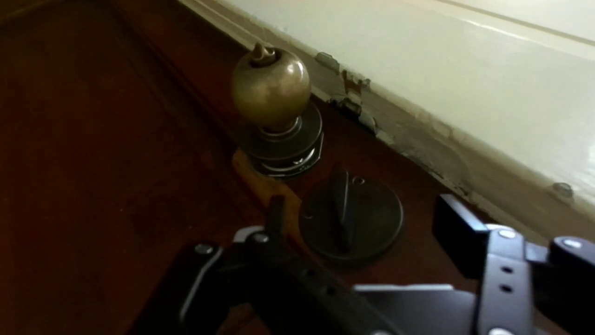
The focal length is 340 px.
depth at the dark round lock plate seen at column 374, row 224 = 20.2 cm
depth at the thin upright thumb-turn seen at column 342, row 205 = 18.8 cm
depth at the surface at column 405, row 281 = 18.5 cm
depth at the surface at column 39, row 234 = 28.0 cm
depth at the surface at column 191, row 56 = 41.5 cm
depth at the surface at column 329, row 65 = 28.3 cm
